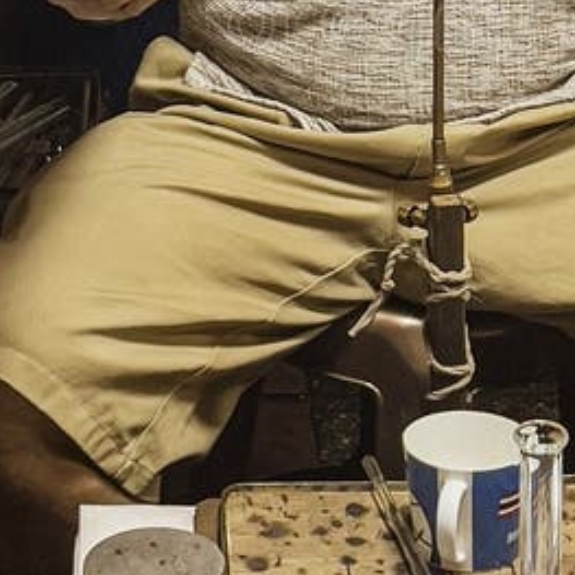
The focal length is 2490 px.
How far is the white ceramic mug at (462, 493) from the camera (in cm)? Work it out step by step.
Opposite edges: (462, 409), (462, 574)
True size ≈ 17.0 cm
Apparent size = 574 - 409 = 165 px
Distance from the camera = focal length * true size / apparent size = 2490 * 17.0 / 165 = 256.5 cm
